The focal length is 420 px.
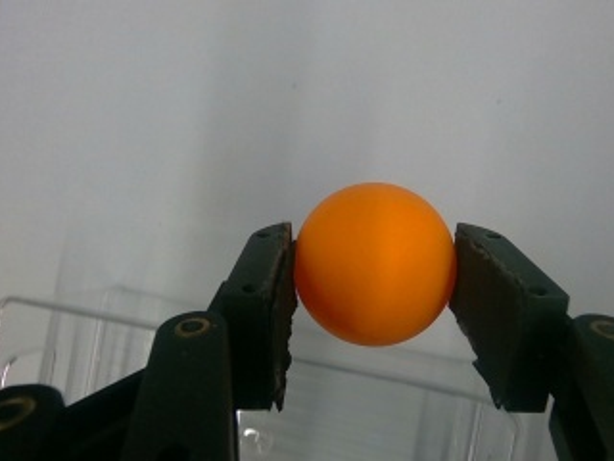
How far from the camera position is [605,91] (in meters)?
0.225

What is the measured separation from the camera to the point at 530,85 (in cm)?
23.6

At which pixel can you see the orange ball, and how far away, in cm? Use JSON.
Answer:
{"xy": [375, 262], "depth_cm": 7.9}

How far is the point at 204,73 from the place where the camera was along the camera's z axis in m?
0.288

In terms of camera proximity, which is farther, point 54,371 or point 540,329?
point 54,371

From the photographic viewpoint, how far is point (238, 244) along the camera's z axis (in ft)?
0.913

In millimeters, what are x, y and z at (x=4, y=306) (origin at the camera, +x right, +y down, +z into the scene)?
(-222, 56, 323)

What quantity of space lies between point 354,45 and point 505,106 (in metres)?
0.101

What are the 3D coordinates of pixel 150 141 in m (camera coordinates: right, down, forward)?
(-0.108, -0.062, 0.297)

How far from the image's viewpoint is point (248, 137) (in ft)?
0.916

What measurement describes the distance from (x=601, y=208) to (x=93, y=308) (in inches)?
13.18

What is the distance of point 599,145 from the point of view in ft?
0.741

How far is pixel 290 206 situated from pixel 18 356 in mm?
232

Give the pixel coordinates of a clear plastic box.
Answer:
[75,325]

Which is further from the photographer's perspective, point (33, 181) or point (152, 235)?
point (33, 181)

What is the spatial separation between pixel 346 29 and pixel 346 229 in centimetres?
22.4

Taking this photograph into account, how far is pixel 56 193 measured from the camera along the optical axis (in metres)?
0.315

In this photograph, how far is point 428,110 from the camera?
25.0 cm

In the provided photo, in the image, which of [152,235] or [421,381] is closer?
[421,381]
